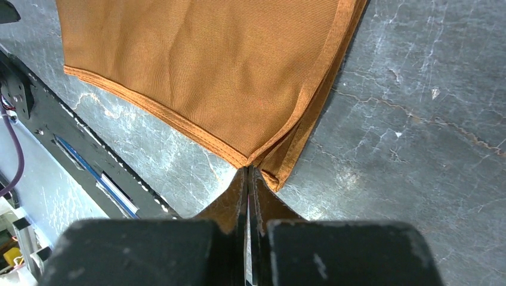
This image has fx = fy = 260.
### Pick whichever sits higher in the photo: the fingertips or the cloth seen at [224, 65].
the cloth seen at [224, 65]

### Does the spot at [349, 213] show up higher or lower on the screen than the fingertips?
lower

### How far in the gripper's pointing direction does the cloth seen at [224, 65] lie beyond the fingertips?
about 65 millimetres

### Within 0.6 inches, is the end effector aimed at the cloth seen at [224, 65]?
no

